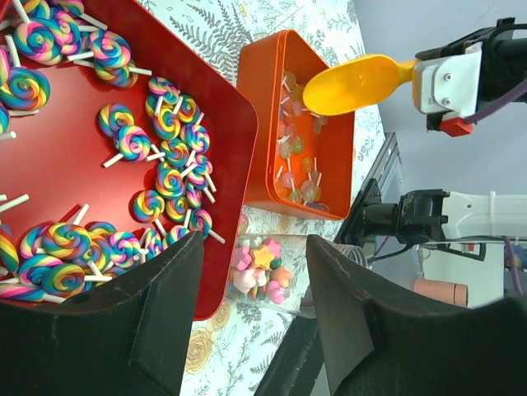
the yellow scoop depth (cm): 39.7
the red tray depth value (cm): 21.1
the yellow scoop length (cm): 14.1
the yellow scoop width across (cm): 5.8
